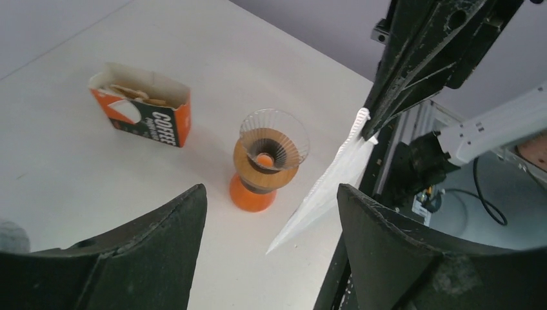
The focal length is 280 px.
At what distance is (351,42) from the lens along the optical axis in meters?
0.772

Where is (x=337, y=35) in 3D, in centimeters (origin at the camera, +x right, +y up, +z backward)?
(17.5, 33.7, -77.6)

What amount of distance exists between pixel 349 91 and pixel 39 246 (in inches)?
27.73

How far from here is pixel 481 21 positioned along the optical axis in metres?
0.159

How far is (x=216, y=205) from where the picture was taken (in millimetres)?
504

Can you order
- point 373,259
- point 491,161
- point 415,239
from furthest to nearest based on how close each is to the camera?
point 491,161 → point 373,259 → point 415,239

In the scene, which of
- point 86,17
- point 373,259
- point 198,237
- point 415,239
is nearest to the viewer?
point 415,239

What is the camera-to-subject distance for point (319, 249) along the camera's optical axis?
1.682 ft

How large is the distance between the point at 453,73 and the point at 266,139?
0.885 ft

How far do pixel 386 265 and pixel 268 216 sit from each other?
17.42 inches

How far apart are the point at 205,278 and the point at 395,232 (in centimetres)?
42.8

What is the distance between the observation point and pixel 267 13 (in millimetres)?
818

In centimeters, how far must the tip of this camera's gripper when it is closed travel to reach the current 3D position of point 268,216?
38.1

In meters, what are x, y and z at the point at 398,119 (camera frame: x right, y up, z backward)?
(0.326, 0.097, -0.726)

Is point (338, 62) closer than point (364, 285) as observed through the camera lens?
No

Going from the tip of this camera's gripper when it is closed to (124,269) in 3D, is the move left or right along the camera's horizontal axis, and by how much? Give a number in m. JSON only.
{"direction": "left", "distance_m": 0.035}

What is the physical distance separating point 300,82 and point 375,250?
2.117 ft

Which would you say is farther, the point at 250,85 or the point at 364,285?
the point at 250,85

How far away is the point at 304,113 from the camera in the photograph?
0.656 m

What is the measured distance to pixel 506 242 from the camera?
624 millimetres

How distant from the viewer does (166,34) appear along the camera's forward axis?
667 millimetres

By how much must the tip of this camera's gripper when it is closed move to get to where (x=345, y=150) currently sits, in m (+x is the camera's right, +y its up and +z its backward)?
(0.046, 0.021, -0.027)

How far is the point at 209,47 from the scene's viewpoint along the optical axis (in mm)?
681

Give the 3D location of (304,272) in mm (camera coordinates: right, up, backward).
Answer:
(53, -206, -486)

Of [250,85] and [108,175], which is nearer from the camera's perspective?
[108,175]

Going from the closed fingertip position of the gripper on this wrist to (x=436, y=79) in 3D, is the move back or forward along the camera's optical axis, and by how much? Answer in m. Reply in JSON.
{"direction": "forward", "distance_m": 0.044}

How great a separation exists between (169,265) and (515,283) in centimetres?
9.3
